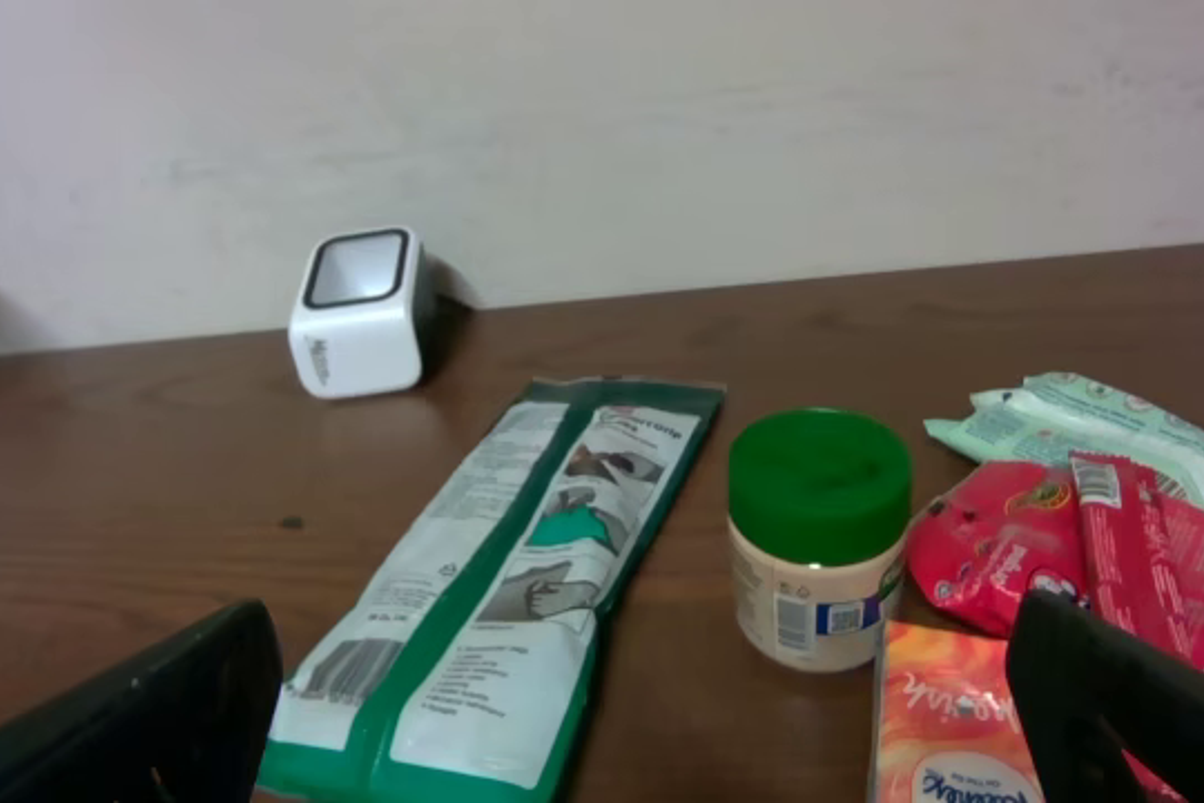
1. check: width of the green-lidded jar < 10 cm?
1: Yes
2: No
1
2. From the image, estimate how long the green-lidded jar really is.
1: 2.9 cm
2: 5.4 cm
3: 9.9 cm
3
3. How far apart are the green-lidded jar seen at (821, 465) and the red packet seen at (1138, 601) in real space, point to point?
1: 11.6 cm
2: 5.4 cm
1
